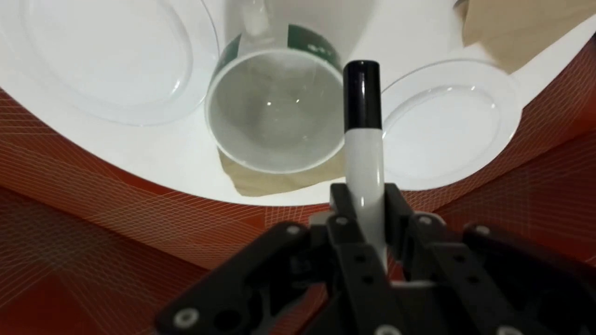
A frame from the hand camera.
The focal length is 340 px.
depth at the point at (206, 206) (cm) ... 86
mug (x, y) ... (280, 111)
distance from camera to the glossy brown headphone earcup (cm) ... No glossy brown headphone earcup in this image
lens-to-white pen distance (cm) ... 16
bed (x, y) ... No bed visible
